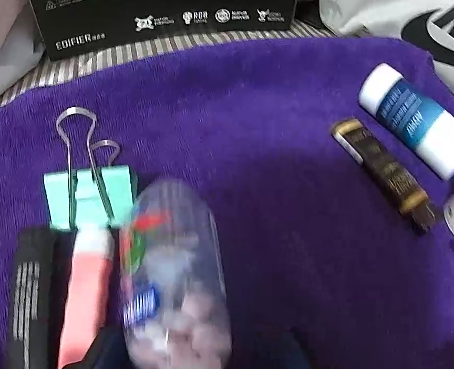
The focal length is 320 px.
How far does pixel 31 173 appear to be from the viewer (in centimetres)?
14.7

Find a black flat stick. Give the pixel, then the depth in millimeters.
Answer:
[28,307], 103 millimeters

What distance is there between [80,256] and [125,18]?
191 mm

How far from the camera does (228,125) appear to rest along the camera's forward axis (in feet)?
0.58

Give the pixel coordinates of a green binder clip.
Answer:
(90, 196)

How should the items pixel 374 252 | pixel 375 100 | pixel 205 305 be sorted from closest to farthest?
pixel 205 305 < pixel 374 252 < pixel 375 100

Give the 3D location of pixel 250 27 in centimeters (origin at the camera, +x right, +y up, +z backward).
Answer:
(2.3, 13.9, -25.9)

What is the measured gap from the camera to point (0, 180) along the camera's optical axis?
14.0cm

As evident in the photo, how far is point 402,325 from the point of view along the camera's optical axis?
120 mm

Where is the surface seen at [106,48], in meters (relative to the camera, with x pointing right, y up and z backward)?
(-0.094, 0.116, -0.236)

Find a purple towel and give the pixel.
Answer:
(260, 139)

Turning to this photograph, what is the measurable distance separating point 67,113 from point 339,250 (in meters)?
0.15

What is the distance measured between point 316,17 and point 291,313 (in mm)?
284

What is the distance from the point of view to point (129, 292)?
0.309 feet

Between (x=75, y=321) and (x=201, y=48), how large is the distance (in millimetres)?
151

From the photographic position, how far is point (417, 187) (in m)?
0.15

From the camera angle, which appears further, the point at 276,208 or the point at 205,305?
the point at 276,208

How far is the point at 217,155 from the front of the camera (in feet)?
0.54

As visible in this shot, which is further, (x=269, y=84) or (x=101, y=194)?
(x=269, y=84)

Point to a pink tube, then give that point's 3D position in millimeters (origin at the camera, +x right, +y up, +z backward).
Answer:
(86, 301), at (-53, -42, -107)

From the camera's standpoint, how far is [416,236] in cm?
14.8
